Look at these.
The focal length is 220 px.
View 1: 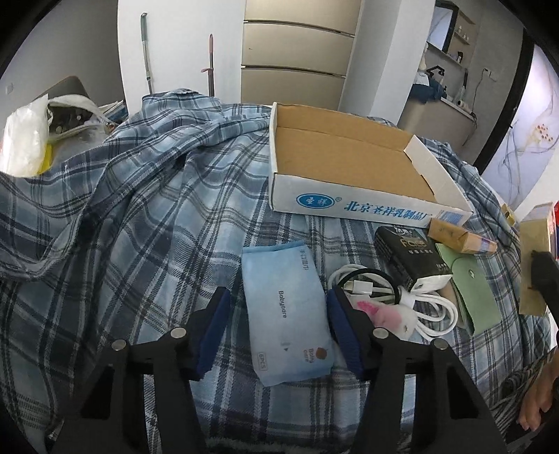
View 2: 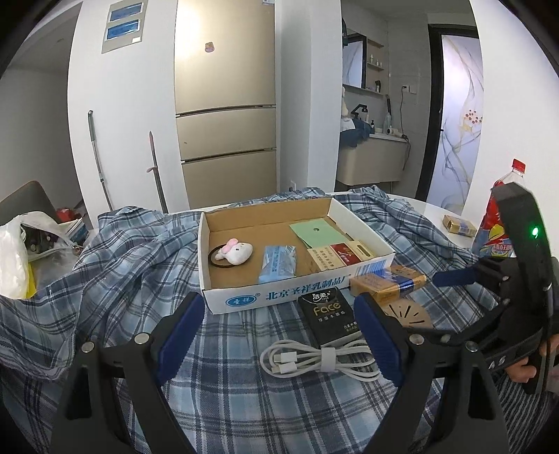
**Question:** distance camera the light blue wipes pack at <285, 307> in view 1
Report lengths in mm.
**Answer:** roughly 108 millimeters

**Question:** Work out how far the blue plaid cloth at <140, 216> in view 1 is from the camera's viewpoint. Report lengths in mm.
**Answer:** roughly 159 millimeters

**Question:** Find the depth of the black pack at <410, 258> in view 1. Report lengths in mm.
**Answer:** roughly 135 millimeters

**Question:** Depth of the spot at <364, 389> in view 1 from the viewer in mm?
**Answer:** roughly 107 millimeters

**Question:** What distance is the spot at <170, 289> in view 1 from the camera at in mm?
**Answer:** roughly 126 millimeters

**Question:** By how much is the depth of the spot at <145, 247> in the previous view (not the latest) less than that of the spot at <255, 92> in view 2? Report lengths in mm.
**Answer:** 770 millimeters

